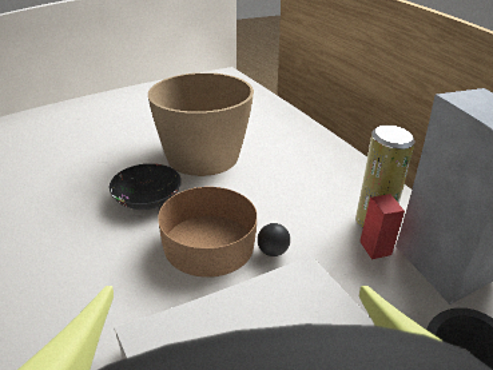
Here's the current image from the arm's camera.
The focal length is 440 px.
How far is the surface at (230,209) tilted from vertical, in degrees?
4 degrees

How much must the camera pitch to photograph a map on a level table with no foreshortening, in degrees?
56 degrees

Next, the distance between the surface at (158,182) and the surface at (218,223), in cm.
12.5 cm

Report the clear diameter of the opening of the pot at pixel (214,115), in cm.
14.9 cm

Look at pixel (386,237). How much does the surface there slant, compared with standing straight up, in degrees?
0 degrees

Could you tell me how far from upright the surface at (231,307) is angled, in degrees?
90 degrees

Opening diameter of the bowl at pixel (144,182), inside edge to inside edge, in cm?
9.5 cm

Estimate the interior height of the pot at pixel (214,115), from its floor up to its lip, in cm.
11.0 cm

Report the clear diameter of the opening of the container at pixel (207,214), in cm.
11.3 cm

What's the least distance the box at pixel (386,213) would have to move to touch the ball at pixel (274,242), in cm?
9.4 cm

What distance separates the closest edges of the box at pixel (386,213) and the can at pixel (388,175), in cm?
0.5 cm

